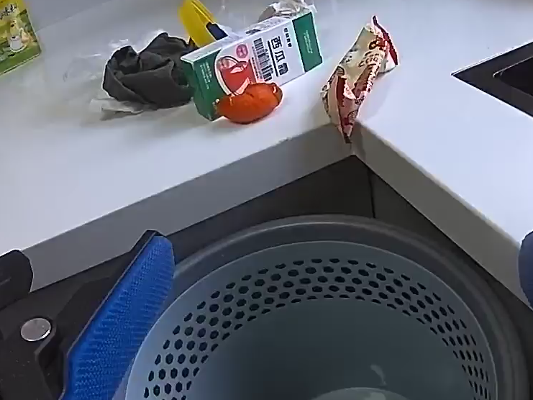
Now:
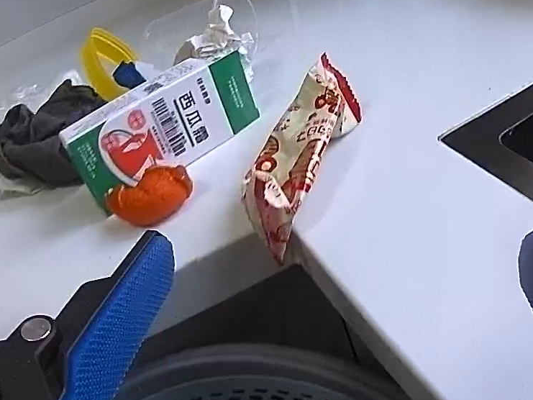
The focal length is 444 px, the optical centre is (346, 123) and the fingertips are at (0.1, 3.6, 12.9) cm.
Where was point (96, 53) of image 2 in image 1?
[193, 11]
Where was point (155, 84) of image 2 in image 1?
[253, 29]
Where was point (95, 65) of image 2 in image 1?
[192, 20]
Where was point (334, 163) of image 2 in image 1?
[380, 87]
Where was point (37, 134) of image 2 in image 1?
[146, 66]
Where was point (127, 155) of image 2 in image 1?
[233, 76]
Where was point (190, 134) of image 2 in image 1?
[276, 67]
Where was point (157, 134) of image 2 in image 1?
[254, 63]
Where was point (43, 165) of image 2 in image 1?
[154, 87]
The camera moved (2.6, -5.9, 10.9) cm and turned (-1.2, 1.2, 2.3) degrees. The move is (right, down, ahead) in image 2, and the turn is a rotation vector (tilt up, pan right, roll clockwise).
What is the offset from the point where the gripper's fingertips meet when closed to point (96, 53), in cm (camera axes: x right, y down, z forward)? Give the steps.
In image 1: (193, 11)
Lens distortion: too large to triangulate
Estimated depth ≈ 29.3 cm
Right of the camera ≈ -18.8 cm
Down from the camera ≈ -5.3 cm
From the fingertips = (right, down, depth) − fingertips = (-18.8, -5.3, 29.3) − (0.1, 3.6, 12.9) = (-18.9, -8.9, 16.4) cm
If I closed now, would that point be between the fingertips? no
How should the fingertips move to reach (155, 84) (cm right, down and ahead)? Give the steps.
In image 1: (253, 29)
Lens distortion: too large to triangulate
Estimated depth ≈ 24.5 cm
Right of the camera ≈ -11.3 cm
Down from the camera ≈ -2.3 cm
From the fingertips = (right, down, depth) − fingertips = (-11.3, -2.3, 24.5) − (0.1, 3.6, 12.9) = (-11.4, -5.9, 11.6) cm
If I closed now, would that point be between the fingertips? no
